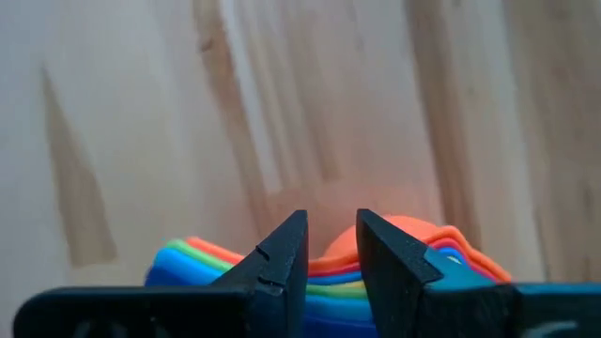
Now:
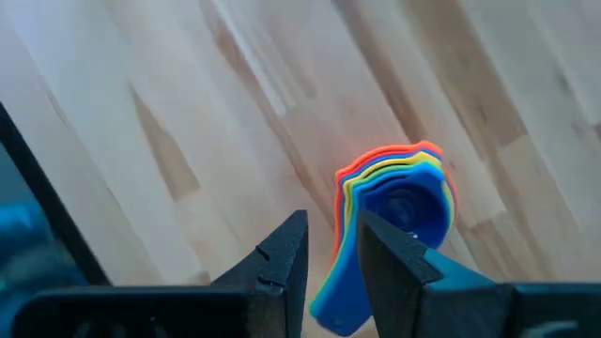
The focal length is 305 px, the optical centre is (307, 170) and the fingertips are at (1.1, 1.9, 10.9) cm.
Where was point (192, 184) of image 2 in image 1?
[106, 252]
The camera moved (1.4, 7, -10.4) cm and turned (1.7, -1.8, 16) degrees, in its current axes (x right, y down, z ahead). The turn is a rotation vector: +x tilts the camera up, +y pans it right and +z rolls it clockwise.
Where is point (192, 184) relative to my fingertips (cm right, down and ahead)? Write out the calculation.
Match in image 1: (106, 252)
Lens distortion: small
Corrected for the turn = (106, 252) rotated by (-1.7, 1.8, -16) degrees = (148, 311)
Parallax in y = 311 − 184 = 127 px
Pixels from centre = 311 − 170 = 141 px
Depth = (focal length × move down − pixels from centre × move ahead) ÷ parallax = (305 × 7 − 141 × (-10.4)) ÷ 127 = (2135 − (-1466.4)) ÷ 127 = 3601.4 ÷ 127 = 28.4 cm
Right of the camera = (x − centre x) × depth ÷ focal length = (192 − 307) × 28.4 ÷ 305 = -10.7 cm
Down from the camera = (y − centre y) × depth ÷ focal length = (184 − 170) × 28.4 ÷ 305 = 1.3 cm
From the fingertips = (right, down, depth) − fingertips = (-10.7, 1.3, 28.4) − (1.1, 1.9, 10.9) = (-11.8, -0.6, 17.5) cm
Between the fingers? no
